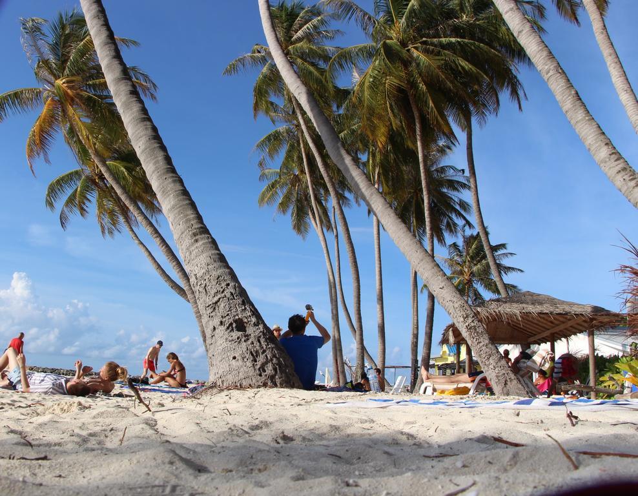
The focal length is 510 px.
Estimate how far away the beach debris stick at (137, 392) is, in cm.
320.9
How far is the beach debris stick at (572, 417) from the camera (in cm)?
271.3
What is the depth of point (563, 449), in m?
1.737
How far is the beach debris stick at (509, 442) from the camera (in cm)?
231.1
